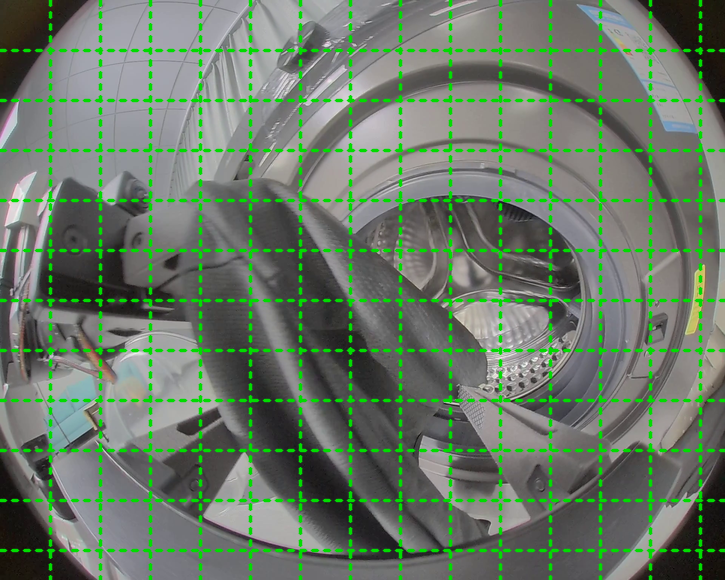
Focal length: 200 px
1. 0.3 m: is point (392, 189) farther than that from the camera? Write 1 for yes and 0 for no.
0
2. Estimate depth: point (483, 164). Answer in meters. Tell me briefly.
0.100 m, roughly.
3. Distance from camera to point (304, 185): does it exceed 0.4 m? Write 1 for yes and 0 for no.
0
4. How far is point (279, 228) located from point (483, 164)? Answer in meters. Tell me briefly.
approx 0.127 m
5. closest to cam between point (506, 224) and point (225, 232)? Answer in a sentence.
Point (225, 232) is the nearer one.
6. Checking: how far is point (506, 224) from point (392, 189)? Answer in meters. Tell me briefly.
Around 0.324 m.
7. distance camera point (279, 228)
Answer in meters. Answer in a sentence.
The depth is 0.066 m.
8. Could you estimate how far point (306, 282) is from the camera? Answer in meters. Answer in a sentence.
It's roughly 0.070 m from the lens.
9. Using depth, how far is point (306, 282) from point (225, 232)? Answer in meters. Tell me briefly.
Straight line: 0.033 m.
